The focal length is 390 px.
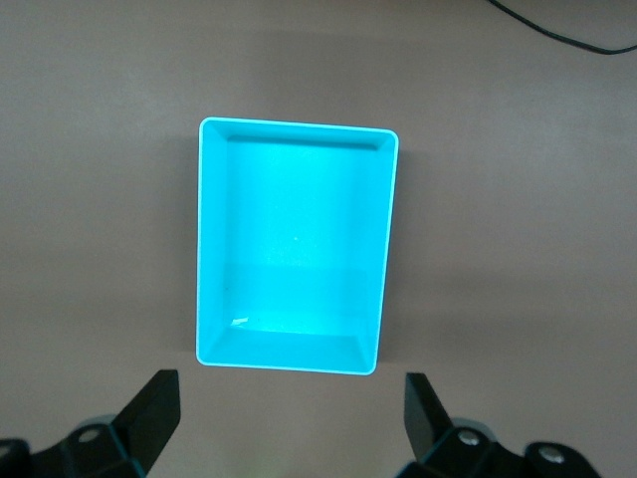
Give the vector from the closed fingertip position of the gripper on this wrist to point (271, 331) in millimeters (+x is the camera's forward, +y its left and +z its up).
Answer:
(438, 67, -82)

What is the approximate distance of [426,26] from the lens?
21.06 inches

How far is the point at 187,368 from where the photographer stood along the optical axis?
0.617 meters

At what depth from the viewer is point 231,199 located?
56.7 cm

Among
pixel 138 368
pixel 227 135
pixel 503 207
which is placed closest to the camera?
pixel 227 135

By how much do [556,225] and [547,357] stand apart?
0.698 ft

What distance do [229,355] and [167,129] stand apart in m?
0.333

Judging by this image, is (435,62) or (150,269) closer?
(435,62)

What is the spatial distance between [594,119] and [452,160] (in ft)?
0.702

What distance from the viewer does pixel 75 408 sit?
629 millimetres

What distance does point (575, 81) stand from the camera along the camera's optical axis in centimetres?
54.7

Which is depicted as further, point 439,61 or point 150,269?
point 150,269

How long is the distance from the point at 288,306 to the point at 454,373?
29.0 cm

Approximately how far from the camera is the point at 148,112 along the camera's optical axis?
553 millimetres

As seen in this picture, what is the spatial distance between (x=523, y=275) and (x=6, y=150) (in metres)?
0.798

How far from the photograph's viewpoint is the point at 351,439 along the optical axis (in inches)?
25.11

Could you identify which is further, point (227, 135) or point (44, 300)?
point (44, 300)

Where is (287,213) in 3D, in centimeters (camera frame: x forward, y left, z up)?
(57.2, 5.0, 4.0)

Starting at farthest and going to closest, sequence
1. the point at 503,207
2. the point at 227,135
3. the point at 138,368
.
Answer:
the point at 138,368, the point at 503,207, the point at 227,135

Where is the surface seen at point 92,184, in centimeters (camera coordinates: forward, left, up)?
(57.0, 34.1, 8.3)

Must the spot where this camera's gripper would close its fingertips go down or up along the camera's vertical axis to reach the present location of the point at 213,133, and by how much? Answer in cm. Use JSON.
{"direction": "up", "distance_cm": 19.3}

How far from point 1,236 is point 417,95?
65.8 centimetres

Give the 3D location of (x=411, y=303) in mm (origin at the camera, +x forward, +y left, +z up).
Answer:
(599, -141, -97)

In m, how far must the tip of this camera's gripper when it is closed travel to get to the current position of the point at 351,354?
0.404

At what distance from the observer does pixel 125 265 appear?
0.590 metres

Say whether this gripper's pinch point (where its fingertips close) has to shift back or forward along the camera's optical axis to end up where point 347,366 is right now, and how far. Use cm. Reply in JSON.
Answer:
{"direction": "forward", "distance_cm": 35.4}

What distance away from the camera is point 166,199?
574 millimetres
